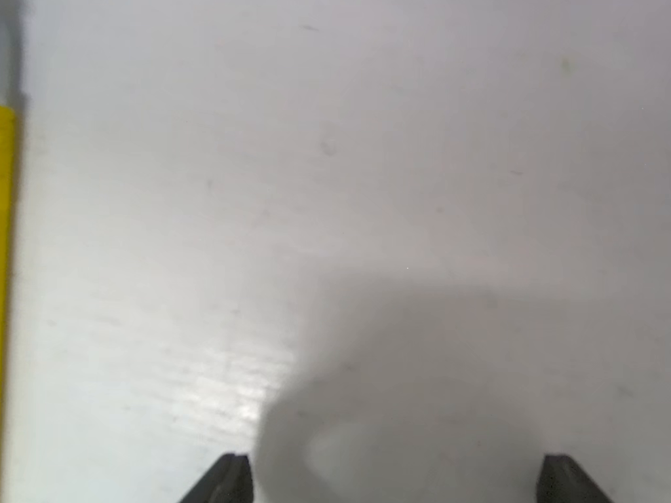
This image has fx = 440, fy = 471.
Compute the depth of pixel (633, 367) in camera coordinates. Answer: Depth: 9.3 centimeters.
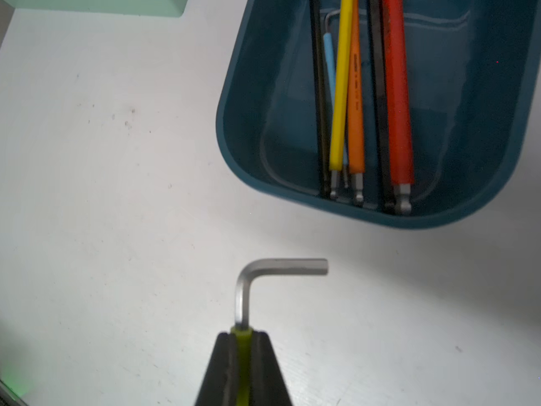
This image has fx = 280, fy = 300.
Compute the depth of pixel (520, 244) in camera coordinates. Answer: Depth: 20.2 centimeters.
